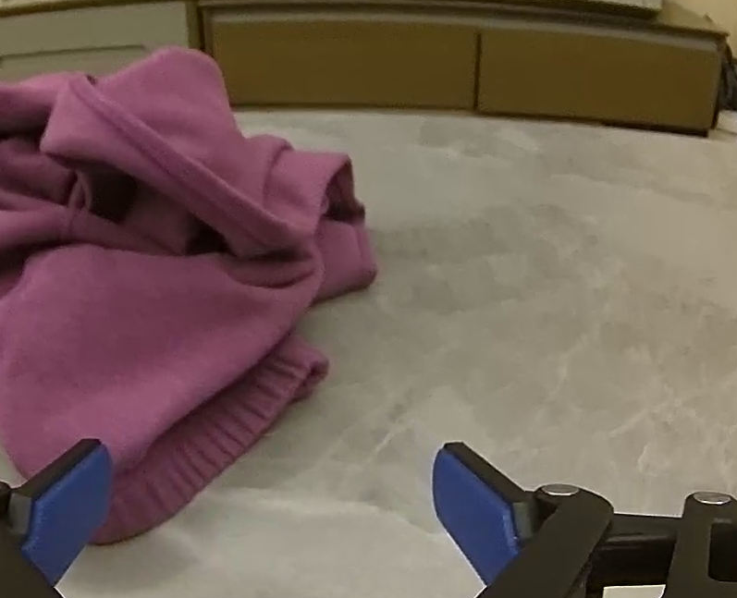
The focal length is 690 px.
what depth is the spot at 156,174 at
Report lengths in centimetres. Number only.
21.1

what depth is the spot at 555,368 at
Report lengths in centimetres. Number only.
30.9

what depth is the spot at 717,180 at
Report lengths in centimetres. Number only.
49.7

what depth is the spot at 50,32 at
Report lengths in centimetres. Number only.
136.5

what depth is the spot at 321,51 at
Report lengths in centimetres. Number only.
136.0

